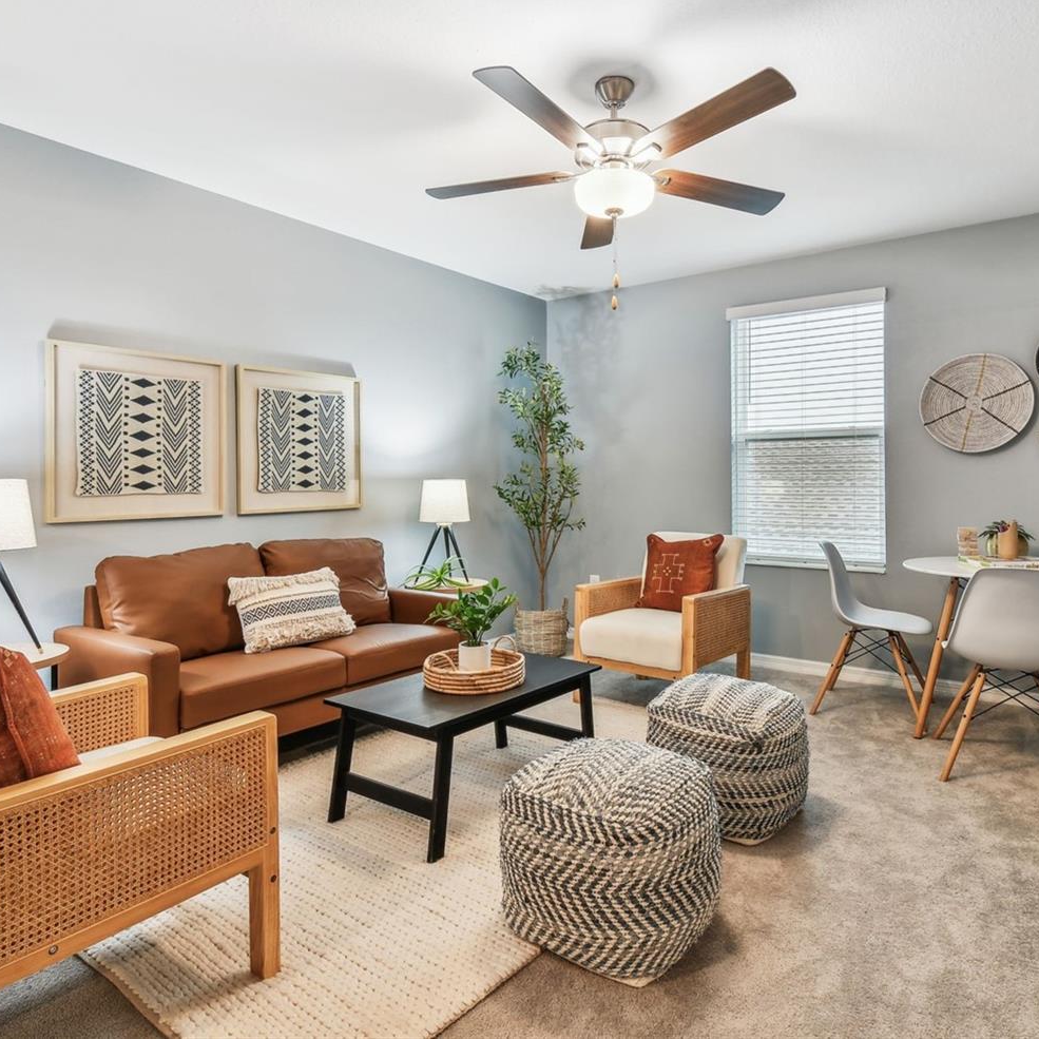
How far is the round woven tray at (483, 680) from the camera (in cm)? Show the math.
Edge pixels: (422, 677), (525, 667)
Physical span ≈ 37.8 cm
Span in the image = sqrt((525 - 422)^2 + (677 - 667)^2) = 103 px
Focal length ≈ 760 px
Distance = focal length * physical span / span in the image = 760 * 37.8 / 103 = 278.9 cm
